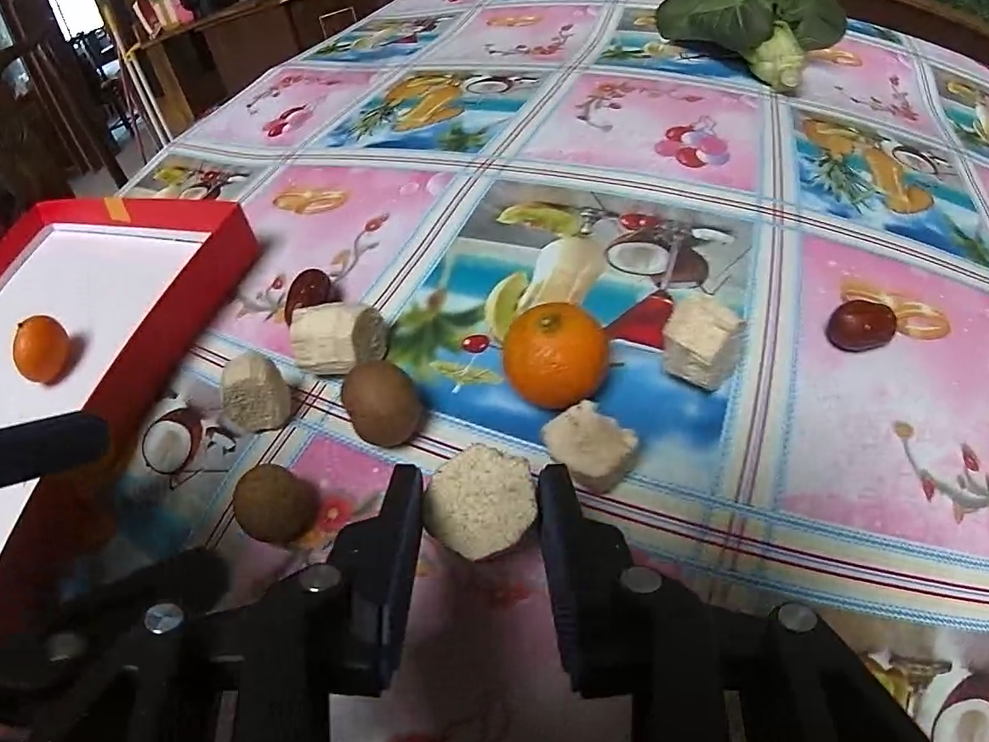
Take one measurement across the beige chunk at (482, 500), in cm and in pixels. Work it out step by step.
Actual span ≈ 2.6 cm
Opposite edges: (463, 558), (499, 450)
Span in the image = √((499 - 463)² + (558 - 450)²) = 114 px
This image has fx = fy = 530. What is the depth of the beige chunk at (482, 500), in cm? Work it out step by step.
Depth = focal length · actual span / span in the image = 530 · 2.6 / 114 = 12.1 cm
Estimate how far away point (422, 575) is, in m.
0.133
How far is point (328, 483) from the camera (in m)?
0.156
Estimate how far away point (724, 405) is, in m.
0.149
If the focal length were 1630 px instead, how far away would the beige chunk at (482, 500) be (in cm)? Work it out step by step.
Depth = focal length · actual span / span in the image = 1630 · 2.6 / 114 = 37.2 cm
